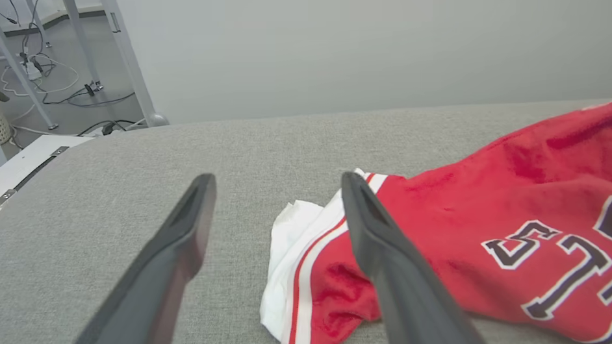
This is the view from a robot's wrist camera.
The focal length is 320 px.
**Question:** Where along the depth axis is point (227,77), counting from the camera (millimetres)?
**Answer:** about 611 millimetres

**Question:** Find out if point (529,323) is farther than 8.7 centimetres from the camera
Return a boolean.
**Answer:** true

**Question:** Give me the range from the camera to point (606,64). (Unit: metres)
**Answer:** about 0.615 metres

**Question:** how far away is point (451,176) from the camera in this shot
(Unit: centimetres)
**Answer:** about 28.6 centimetres

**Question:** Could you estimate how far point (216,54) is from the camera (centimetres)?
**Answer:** about 57.8 centimetres

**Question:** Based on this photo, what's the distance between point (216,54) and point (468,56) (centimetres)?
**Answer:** about 46.3 centimetres

